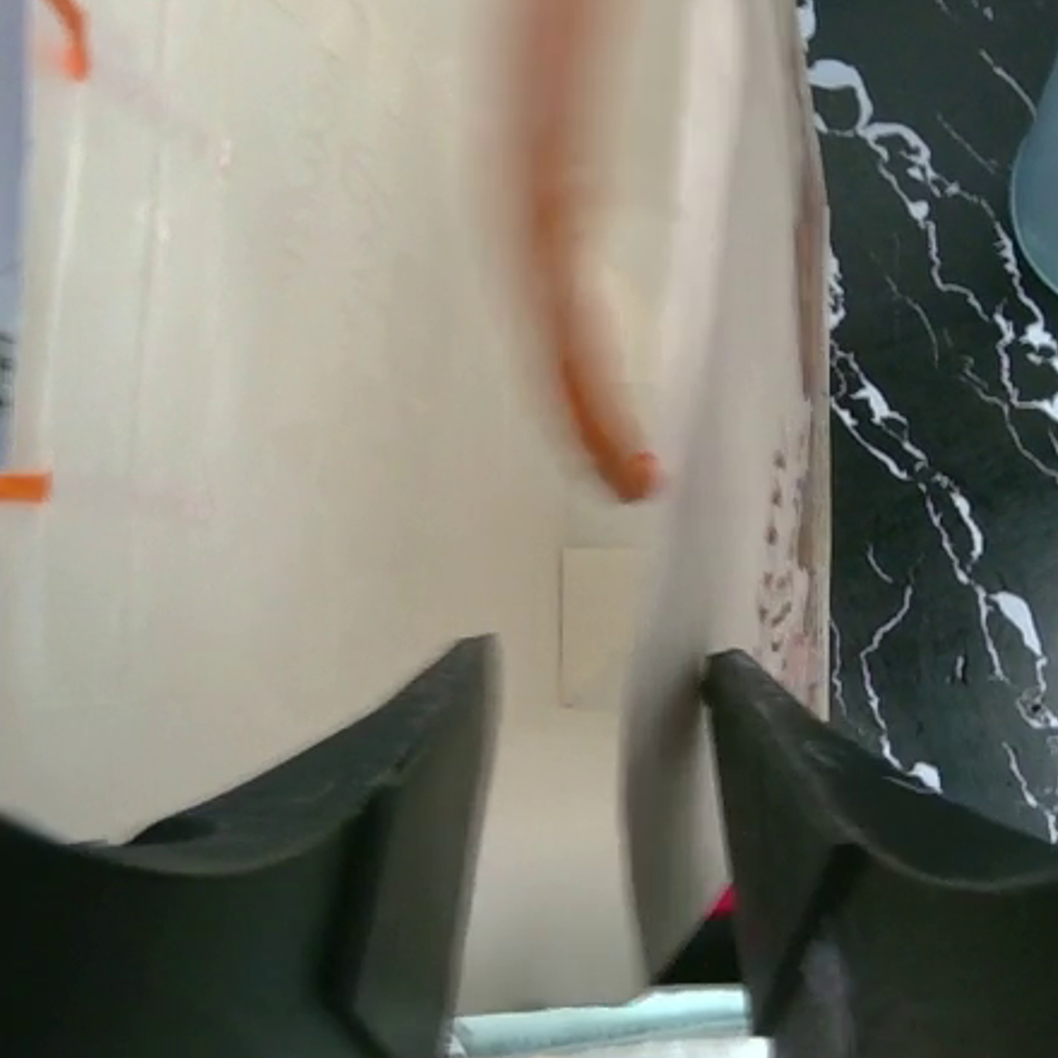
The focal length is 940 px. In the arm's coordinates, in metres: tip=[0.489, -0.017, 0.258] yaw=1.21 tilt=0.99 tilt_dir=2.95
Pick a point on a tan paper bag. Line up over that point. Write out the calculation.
Tan paper bag: at (284, 405)
Spot straight below the gripper: (757, 651)
Error right in the picture: about -0.087 m
Error up in the picture: about 0.057 m
Picture right, in the arm's axes = (cos(yaw), sin(yaw)) = (cos(1.21), sin(1.21)) = (0.353, 0.936)
Picture up, in the arm's axes = (-sin(yaw), cos(yaw)) = (-0.936, 0.353)
Move = error right * picture right + error up * picture up = -0.087 * (0.353, 0.936) + 0.057 * (-0.936, 0.353) = (-0.084, -0.061) m
Target = tip + move = (0.489, -0.017) + (-0.084, -0.061) = (0.405, -0.078) m
Distance to move = sqrt((-0.084)^2 + (-0.061)^2) = 0.104 m
Lined up before the move (within 0.02 m)? 0.104 >= 0.02, so no
